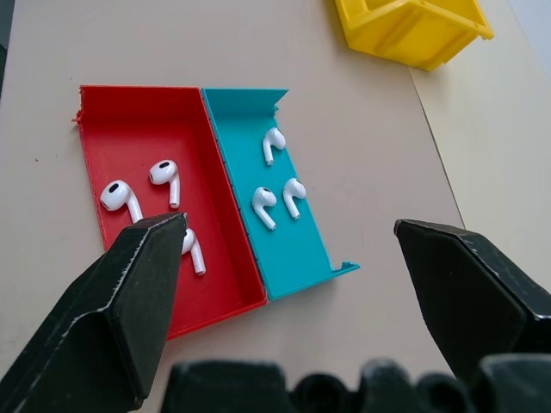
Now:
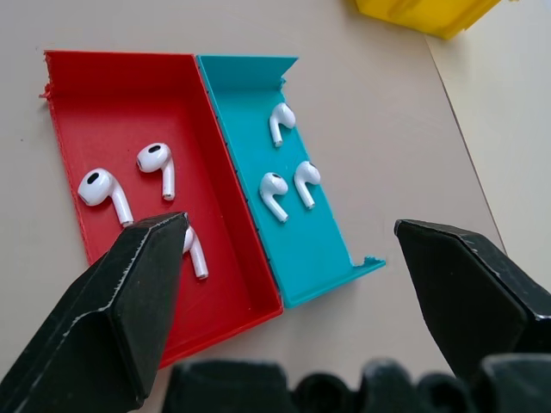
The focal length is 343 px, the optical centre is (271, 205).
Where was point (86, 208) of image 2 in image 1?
[106, 213]
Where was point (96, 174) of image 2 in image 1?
[116, 184]
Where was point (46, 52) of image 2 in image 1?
[81, 87]
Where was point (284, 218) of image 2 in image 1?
[272, 226]
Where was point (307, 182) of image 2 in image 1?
[294, 196]
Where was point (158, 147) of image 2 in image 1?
[167, 164]
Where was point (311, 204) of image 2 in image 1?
[296, 215]
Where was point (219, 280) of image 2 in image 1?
[215, 276]
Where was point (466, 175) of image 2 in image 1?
[442, 194]
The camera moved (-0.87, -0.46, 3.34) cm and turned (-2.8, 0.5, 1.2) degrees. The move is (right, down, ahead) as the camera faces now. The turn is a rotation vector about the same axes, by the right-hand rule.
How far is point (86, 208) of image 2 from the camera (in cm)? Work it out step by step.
Same point in image 1: (106, 213)
Lens distortion: small
With the camera's turn undone = (106, 213) rotated by (2.8, -0.5, -1.2) degrees = (102, 200)
Parallax in x = 102 - 86 = 16 px
Pixels from centre = 102 - 271 = -169 px
Depth = (focal length * move right - pixels from centre * move ahead) / parallax = (343 * (-0.87) - (-169) * 3.34) / 16 = (-298.41 - (-564.46)) / 16 = 266.05 / 16 = 16.6 cm
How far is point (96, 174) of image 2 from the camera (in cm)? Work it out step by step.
Same point in image 1: (116, 184)
Lens distortion: small
With the camera's turn undone = (116, 184) rotated by (2.8, -0.5, -1.2) degrees = (111, 170)
Parallax in x = 111 - 96 = 15 px
Pixels from centre = 111 - 271 = -160 px
Depth = (focal length * move right - pixels from centre * move ahead) / parallax = (343 * (-0.87) - (-160) * 3.34) / 15 = (-298.41 - (-534.4)) / 15 = 235.99 / 15 = 15.7 cm
